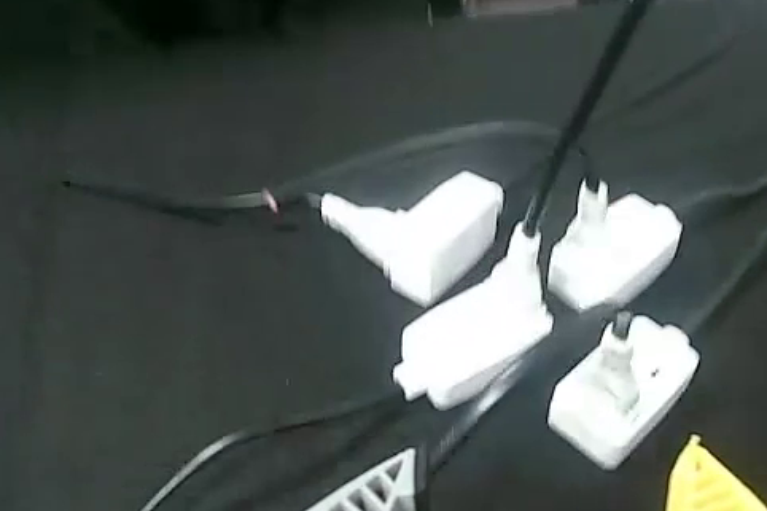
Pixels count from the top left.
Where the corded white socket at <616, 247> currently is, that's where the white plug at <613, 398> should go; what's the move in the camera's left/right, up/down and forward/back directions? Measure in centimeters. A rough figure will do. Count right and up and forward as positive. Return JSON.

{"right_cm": 1, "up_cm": 5, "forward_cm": 3}

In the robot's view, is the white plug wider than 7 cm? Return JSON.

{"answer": false}

